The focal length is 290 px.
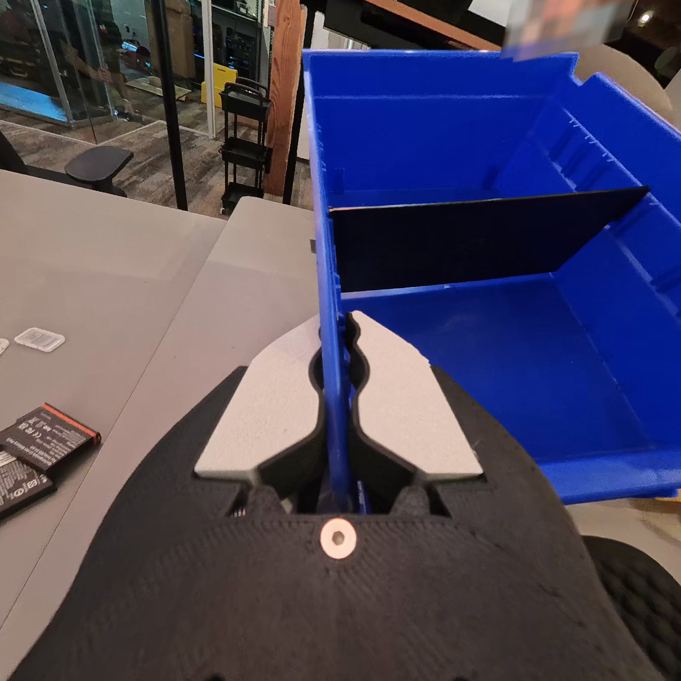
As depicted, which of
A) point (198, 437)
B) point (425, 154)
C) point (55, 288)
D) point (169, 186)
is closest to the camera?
point (198, 437)

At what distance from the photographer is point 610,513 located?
26.5 centimetres

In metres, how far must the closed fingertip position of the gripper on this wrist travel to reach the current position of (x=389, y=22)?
1.712

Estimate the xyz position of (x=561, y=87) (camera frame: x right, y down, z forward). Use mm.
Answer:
(172, -197, 222)

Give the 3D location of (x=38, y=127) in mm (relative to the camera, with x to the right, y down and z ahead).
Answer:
(-2412, -1696, 2279)

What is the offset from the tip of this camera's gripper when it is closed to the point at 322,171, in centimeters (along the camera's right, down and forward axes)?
(-1.1, -9.1, 2.9)

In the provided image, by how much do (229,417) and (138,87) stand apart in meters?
5.974

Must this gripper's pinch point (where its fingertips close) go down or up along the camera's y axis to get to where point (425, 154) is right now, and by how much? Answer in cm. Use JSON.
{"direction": "up", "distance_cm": 15.9}

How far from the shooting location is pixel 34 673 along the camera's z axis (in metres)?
0.039

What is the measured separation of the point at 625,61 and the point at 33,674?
0.965 meters

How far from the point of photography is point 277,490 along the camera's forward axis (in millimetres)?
67

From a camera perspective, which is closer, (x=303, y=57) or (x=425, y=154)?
(x=303, y=57)

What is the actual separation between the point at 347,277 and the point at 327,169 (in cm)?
12.7

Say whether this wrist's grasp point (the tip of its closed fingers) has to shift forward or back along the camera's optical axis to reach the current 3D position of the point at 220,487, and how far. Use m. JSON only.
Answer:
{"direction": "back", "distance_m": 0.082}

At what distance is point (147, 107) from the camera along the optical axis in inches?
138.09

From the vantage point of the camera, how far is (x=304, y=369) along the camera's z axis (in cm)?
9.3

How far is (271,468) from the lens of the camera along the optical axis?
64mm

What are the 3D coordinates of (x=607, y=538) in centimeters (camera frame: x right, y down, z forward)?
(21.6, 16.0, 23.1)

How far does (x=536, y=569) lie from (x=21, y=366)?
411 millimetres

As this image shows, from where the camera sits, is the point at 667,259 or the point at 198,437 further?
the point at 667,259

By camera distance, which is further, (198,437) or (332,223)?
(332,223)

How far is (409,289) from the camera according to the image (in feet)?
0.740

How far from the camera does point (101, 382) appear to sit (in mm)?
287

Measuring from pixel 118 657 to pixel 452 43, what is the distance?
192.9 cm

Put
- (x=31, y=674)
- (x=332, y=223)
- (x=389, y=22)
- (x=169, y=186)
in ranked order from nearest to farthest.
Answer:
1. (x=31, y=674)
2. (x=332, y=223)
3. (x=389, y=22)
4. (x=169, y=186)

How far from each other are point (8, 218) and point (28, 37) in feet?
14.095

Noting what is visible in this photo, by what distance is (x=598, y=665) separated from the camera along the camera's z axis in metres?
0.037
